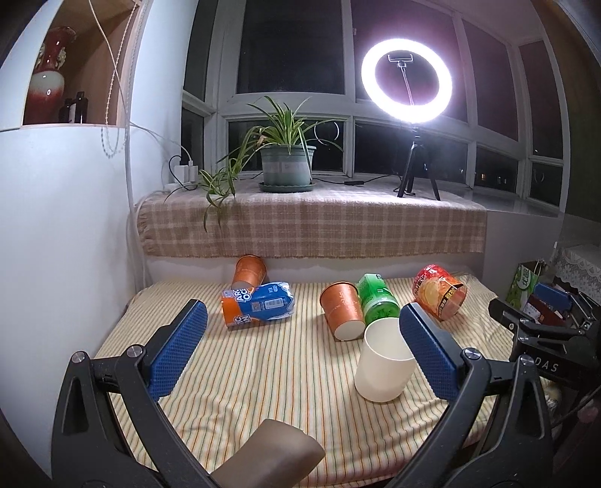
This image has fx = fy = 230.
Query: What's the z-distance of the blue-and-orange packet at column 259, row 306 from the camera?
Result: approximately 36cm
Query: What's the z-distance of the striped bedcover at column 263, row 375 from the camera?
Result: approximately 27cm
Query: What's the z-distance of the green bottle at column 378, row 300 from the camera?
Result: approximately 35cm
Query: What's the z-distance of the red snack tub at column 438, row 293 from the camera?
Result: approximately 36cm
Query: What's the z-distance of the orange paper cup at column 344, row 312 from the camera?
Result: approximately 34cm
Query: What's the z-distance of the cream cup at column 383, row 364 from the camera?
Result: approximately 20cm
